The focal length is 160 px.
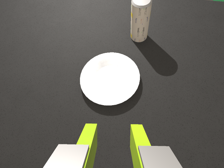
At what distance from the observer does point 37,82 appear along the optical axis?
19.03 inches

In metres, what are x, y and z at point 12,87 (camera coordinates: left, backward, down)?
(0.300, -0.483, 0.010)

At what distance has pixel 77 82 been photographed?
1.543ft

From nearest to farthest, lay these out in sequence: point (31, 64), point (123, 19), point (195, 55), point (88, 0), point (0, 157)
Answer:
point (0, 157)
point (195, 55)
point (31, 64)
point (123, 19)
point (88, 0)

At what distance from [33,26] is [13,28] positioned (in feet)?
0.263

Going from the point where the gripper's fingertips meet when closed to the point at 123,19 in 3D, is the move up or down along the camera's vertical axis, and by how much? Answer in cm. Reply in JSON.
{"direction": "up", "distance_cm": 27.9}

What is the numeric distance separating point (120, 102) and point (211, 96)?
0.238 m

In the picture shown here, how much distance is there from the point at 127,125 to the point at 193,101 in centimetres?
18.4

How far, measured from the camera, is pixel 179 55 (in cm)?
47.9

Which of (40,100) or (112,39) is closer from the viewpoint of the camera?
(40,100)

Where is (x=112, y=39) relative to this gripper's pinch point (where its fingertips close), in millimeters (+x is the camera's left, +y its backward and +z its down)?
(-1, -381, -198)

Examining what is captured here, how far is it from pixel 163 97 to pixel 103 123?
0.569 feet

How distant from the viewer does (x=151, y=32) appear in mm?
530

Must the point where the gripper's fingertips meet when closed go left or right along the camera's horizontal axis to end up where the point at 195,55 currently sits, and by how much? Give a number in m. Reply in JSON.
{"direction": "right", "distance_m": 0.246}

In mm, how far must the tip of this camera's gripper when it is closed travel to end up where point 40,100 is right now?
368

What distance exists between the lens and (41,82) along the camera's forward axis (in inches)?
18.95

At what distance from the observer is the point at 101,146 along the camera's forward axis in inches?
15.15

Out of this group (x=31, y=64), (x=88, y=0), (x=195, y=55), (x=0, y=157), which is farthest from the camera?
(x=88, y=0)

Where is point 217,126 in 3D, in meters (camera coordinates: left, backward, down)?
(-0.253, -0.381, 0.102)

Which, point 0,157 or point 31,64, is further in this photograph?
point 31,64

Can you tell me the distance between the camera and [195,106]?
16.04 inches

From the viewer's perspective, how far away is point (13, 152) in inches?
15.64

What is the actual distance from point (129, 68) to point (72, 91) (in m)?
0.177

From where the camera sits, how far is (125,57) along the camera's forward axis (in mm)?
472

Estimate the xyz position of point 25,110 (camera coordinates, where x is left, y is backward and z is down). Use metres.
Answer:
(0.242, -0.445, 0.075)

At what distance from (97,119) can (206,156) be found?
264 mm
